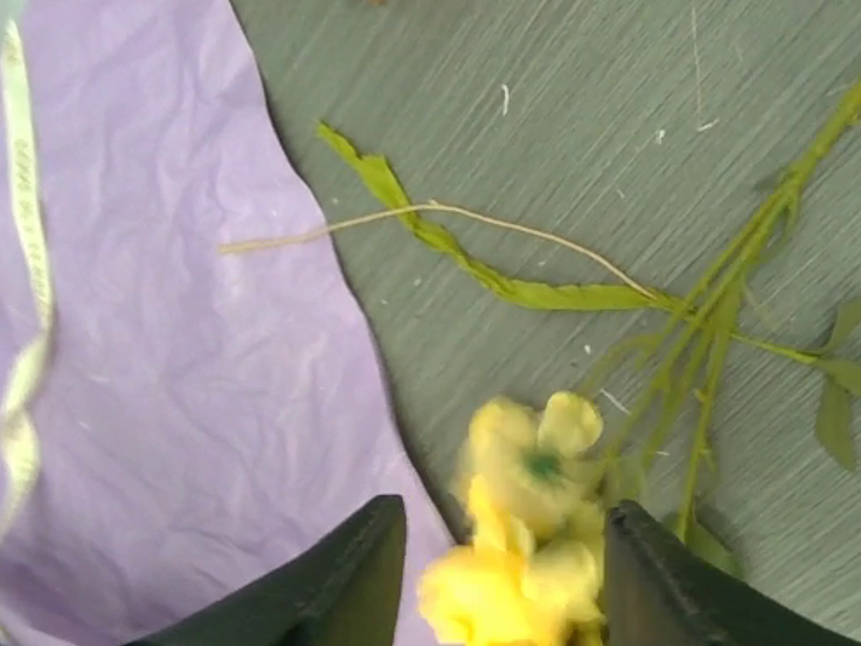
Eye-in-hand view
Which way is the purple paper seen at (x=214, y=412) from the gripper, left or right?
left
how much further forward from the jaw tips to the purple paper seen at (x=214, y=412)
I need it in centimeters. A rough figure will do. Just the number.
19
